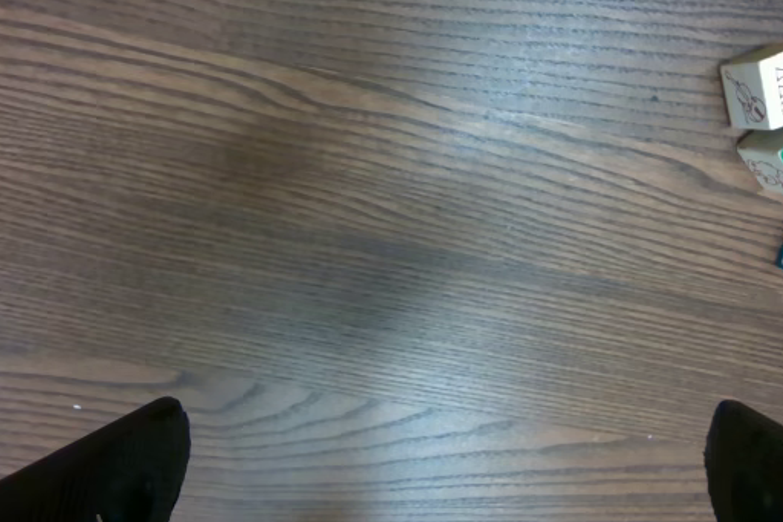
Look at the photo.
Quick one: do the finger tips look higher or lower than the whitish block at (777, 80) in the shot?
Lower
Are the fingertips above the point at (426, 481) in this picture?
Yes
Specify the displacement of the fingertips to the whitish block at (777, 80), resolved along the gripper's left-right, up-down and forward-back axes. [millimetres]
Right 142 mm / up 46 mm / forward 147 mm
